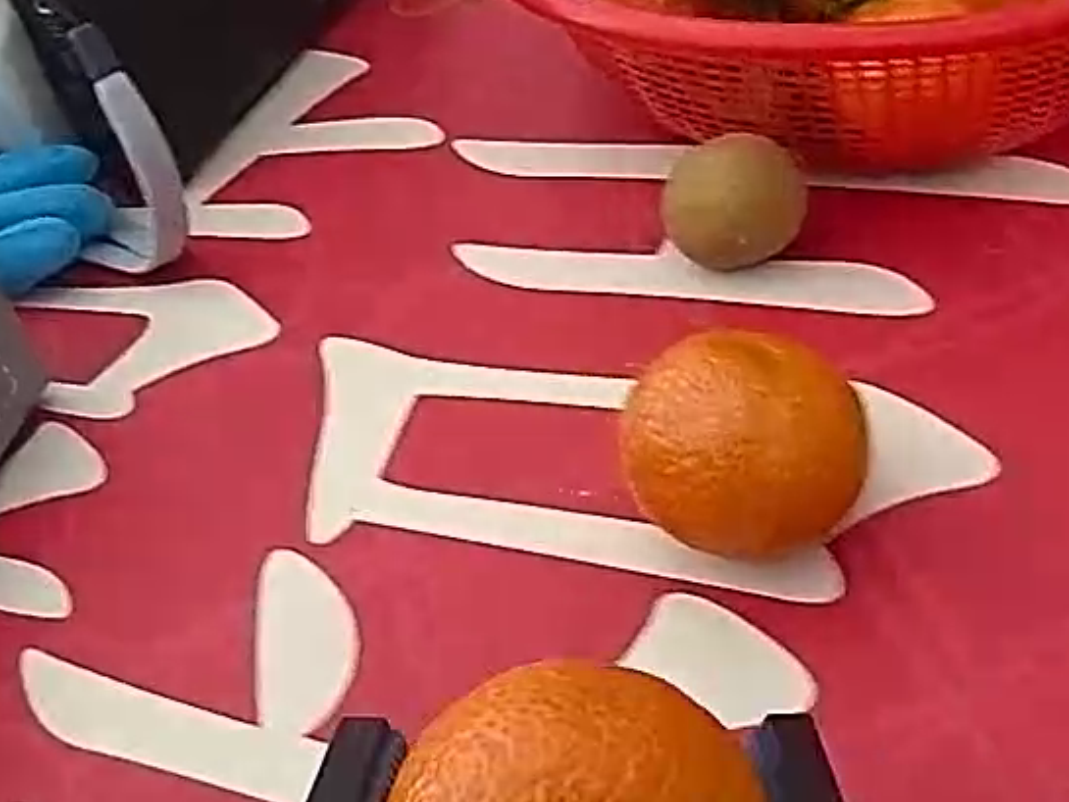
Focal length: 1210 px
<question>Tearing strips off a print of this image starting at its bottom, which of the loose mandarin located at (x=742, y=438) or the kiwi-like fruit located at (x=732, y=199) is torn away first?
a) the loose mandarin
b) the kiwi-like fruit</question>
<answer>a</answer>
<question>With image rows numbered from the top starting at zero, is the row number of the kiwi-like fruit located at (x=732, y=199) larger than that of the loose mandarin located at (x=742, y=438)?
a) yes
b) no</question>
<answer>b</answer>
